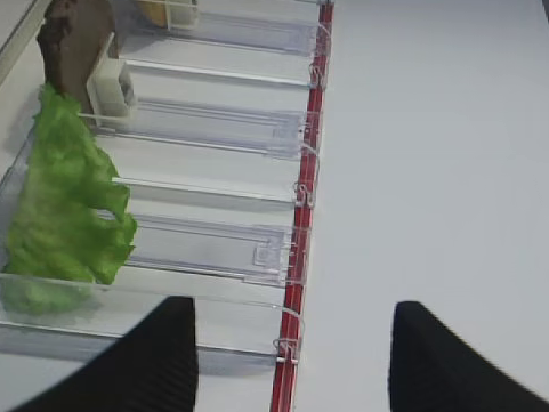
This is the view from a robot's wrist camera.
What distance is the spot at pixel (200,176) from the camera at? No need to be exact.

Approx. 37 centimetres

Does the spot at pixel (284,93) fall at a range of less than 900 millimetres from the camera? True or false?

True

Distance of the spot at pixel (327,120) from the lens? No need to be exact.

Approx. 41 centimetres

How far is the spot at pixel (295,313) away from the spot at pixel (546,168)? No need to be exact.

Approx. 21 centimetres

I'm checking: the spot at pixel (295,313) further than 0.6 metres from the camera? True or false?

False

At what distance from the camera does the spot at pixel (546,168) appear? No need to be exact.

Approx. 39 centimetres

